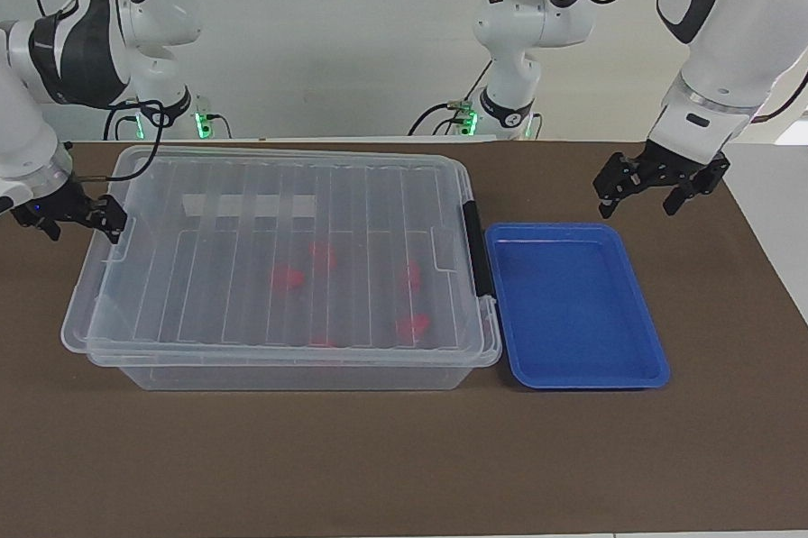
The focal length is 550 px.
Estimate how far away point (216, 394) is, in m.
0.902
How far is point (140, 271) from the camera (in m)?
0.827
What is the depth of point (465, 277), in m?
0.857
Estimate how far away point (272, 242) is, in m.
0.864
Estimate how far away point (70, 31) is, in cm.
61.7
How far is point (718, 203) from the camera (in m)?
1.170
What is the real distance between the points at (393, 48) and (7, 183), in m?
1.384
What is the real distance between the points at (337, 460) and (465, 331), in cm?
28.3
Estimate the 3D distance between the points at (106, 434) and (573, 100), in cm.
182.9
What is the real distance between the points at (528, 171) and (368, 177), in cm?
44.3
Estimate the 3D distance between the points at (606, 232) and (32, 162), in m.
0.985
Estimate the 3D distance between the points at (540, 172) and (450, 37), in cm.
75.5
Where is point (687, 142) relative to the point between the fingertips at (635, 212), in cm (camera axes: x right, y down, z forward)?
-5.2, -5.8, -19.6
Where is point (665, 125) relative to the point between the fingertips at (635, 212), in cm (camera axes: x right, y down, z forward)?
-6.8, -7.8, -18.4
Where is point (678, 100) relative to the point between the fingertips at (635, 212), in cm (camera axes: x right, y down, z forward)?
-4.9, -10.6, -17.6
